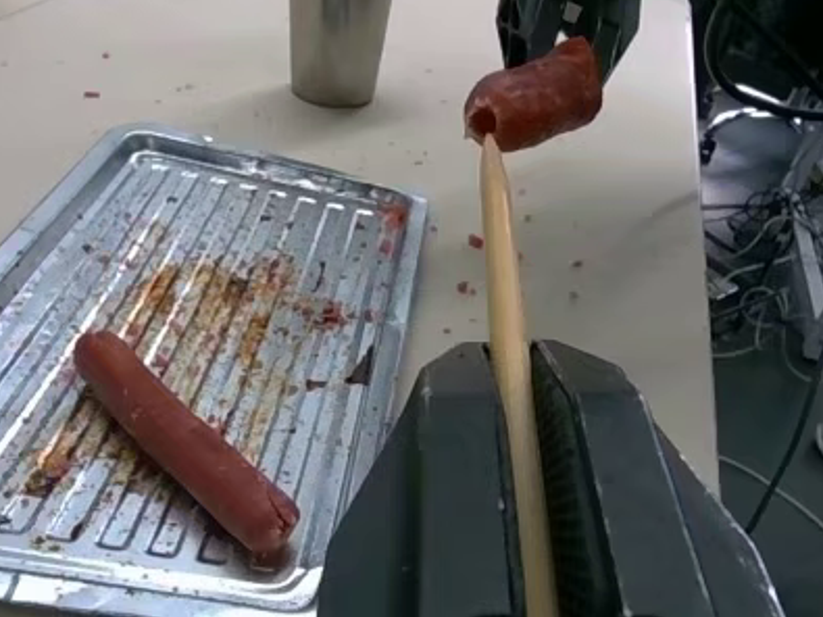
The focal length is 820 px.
Can you estimate how wide the sausage located at (186,447) actually is?
=> 0.016 meters
